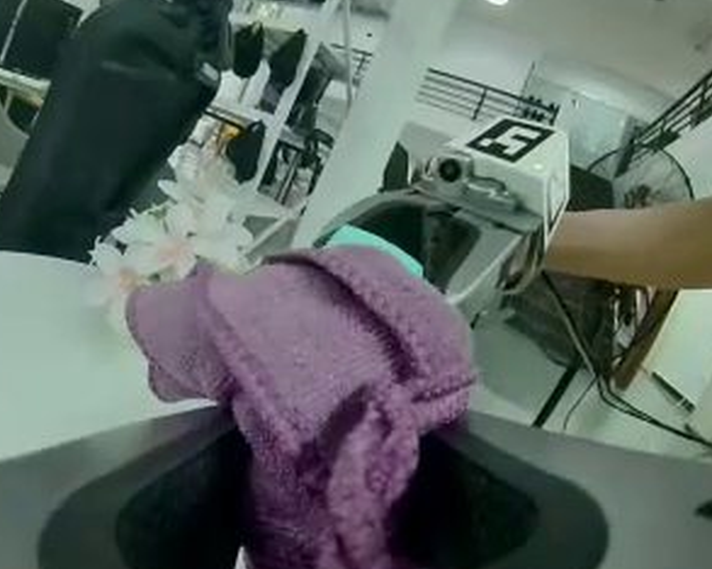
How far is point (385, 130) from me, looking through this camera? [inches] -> Looks like 69.7 in.
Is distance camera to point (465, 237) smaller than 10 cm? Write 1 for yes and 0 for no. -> 0
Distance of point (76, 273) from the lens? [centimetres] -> 41.1 cm.
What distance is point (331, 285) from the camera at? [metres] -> Roughly 0.092 m.
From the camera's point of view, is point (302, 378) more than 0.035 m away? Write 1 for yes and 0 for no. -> 1
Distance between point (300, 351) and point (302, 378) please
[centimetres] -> They're about 0.6 cm apart.
